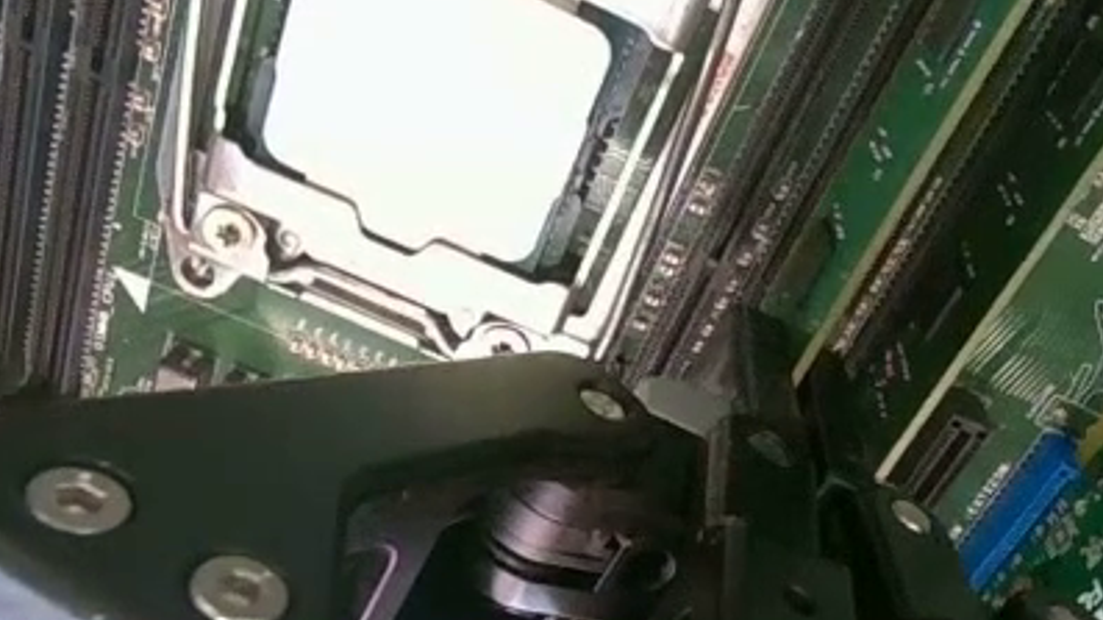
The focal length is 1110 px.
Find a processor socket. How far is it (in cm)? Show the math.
Pixel: (479, 37)
Endpoints: (187, 29), (722, 97)
Size in pixels = sqrt((722 - 187)**2 + (97 - 29)**2) = 539 px
True size ~ 7.8 cm
Depth = focal length * true size / size in pixels = 1110 * 7.8 / 539 = 16.1 cm
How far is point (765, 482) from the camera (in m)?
0.122
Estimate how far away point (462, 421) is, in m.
0.104
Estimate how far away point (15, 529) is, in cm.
7.0
